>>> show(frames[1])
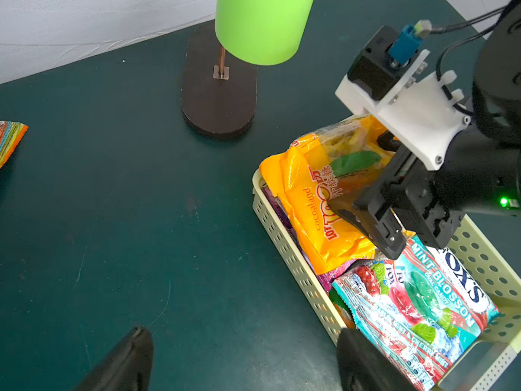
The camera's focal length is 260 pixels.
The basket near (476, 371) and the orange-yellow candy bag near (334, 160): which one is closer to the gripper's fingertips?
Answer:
The orange-yellow candy bag
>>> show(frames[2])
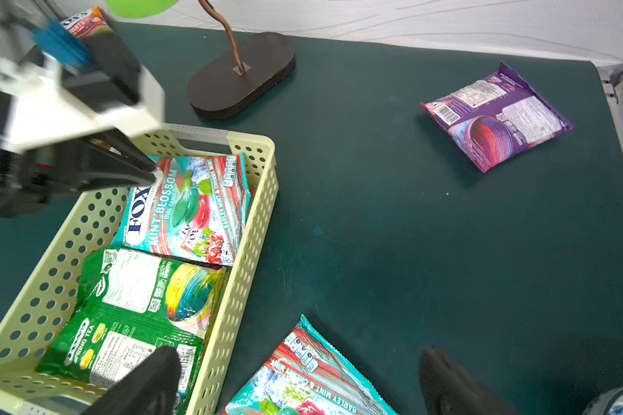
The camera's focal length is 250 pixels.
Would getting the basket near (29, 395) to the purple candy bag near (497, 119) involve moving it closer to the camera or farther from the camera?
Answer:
Farther
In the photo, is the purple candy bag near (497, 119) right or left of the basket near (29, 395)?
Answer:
Right
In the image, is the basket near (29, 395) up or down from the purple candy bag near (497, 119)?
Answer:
Down
